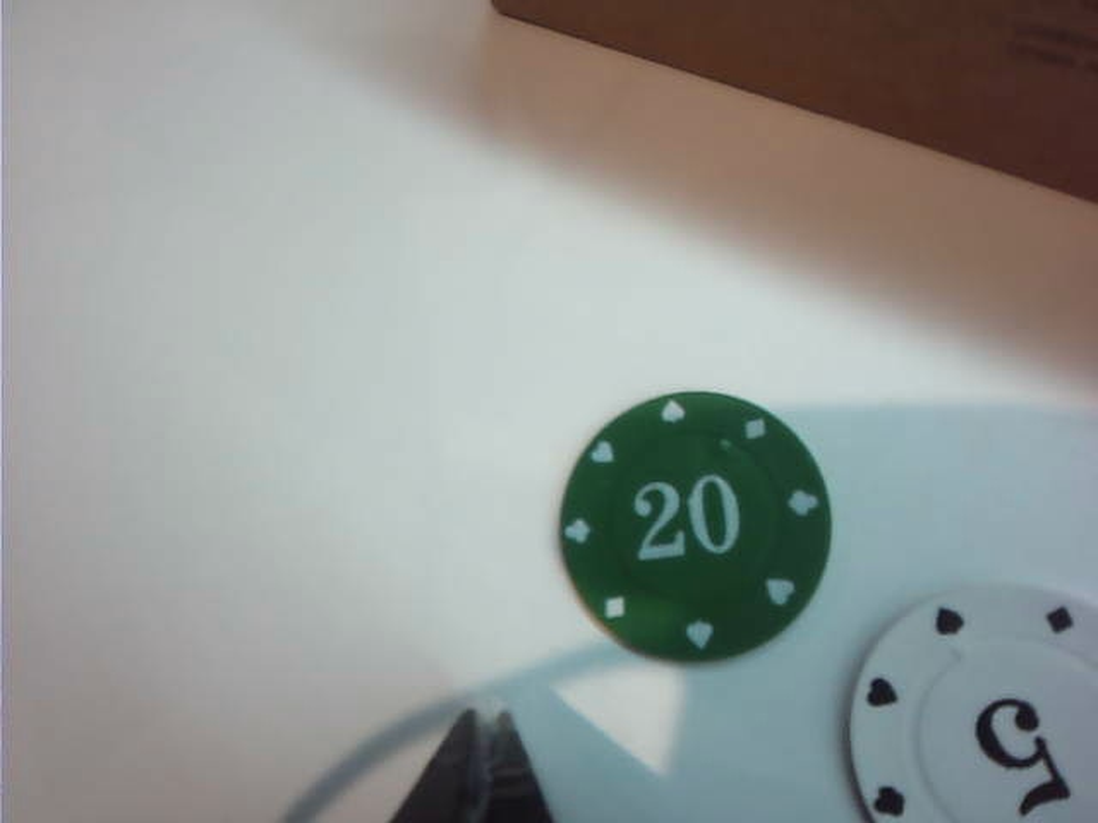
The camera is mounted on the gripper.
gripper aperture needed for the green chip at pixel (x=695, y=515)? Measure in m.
approximately 0.038 metres
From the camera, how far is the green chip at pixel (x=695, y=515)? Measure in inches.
approximately 4.4 inches
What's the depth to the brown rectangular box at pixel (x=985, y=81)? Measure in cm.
approximately 10.2 centimetres
